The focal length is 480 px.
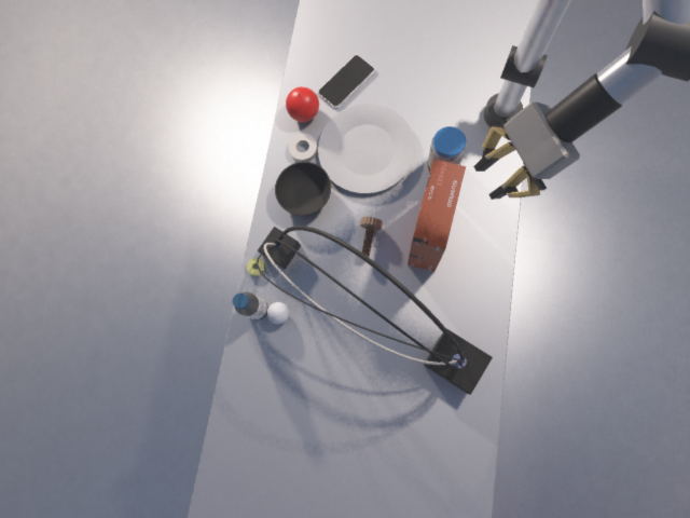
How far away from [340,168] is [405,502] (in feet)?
2.372

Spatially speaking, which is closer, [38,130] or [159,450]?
[159,450]

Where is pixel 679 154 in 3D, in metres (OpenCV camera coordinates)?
(1.379, -0.428, 1.969)

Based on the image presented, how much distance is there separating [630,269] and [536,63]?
4.326 ft

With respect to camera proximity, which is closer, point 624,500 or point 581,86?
point 581,86

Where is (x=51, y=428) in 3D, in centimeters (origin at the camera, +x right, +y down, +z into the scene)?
(-118.7, 68.6, 193.2)

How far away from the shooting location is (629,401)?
5.817 ft

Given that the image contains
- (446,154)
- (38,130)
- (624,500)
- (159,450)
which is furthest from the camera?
(38,130)

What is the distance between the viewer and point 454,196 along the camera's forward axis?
873mm

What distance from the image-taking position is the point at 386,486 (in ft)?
3.142

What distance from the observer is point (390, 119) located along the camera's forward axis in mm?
1127

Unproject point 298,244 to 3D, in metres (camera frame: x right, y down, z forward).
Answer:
(-0.104, -0.032, 1.058)

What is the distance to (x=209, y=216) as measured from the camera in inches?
82.07

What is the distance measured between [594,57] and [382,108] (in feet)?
4.904

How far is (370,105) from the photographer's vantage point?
1136mm

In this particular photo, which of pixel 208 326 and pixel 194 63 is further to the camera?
pixel 194 63

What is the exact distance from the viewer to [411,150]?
1102mm

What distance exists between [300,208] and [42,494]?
1.689 m

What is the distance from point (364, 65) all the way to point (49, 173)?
174.9 centimetres

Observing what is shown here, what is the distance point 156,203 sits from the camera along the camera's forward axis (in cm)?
212.0

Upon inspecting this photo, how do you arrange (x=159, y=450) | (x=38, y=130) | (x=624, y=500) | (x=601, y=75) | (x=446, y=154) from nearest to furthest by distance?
(x=601, y=75) → (x=446, y=154) → (x=624, y=500) → (x=159, y=450) → (x=38, y=130)

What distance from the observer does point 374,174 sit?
1.108 metres

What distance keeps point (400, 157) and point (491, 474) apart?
69.9 cm
